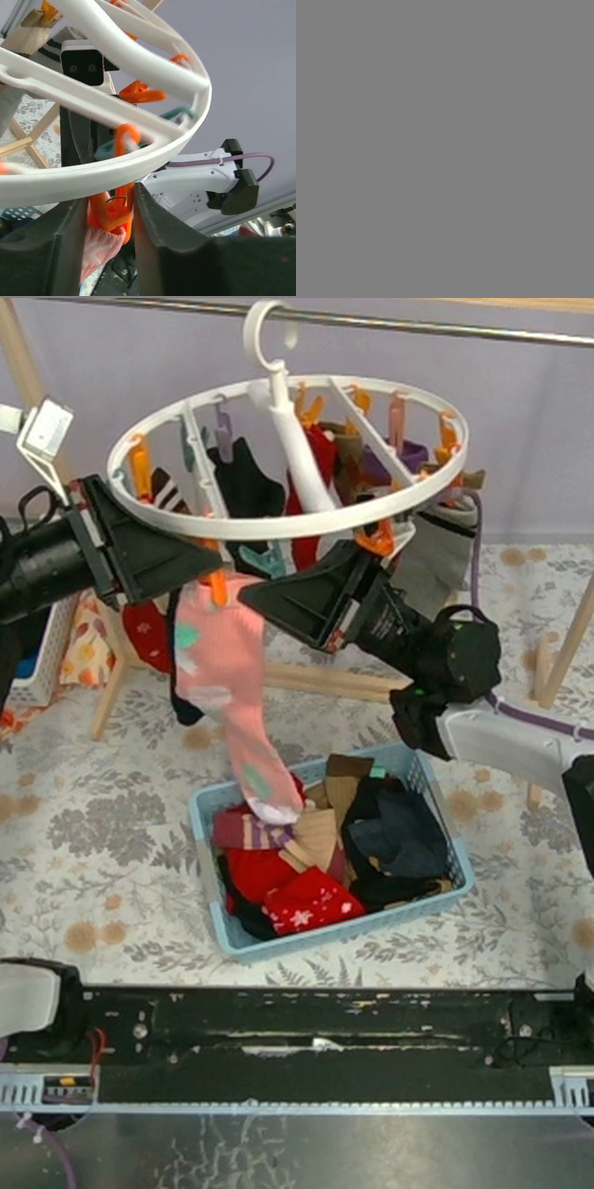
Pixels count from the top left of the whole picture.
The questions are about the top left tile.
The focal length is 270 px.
Can you tell me the distance from the gripper's fingers to the orange clip located at x=117, y=212? Roughly is fine. Answer in a sentence.
Measured from the fingertips, the orange clip located at x=117, y=212 is 17 mm away.
